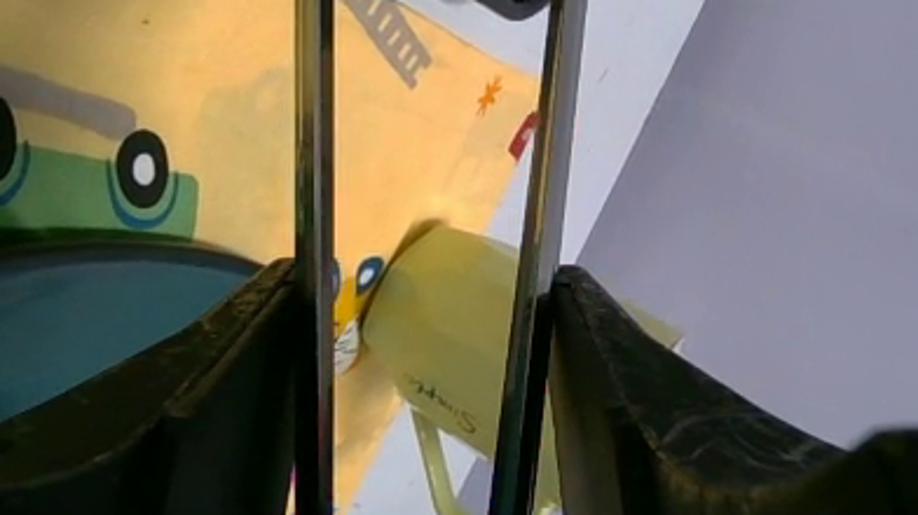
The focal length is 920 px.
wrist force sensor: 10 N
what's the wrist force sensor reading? the wrist force sensor reads 10 N.
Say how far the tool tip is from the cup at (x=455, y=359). Right now, the cup at (x=455, y=359) is 20.5 centimeters from the gripper tips.
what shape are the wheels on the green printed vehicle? round, like ovals
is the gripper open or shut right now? it's open, with a clear gap between the two fingers.
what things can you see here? yellowish cup, cartoon-printed mat, dark blue rounded thing, gripper fingers
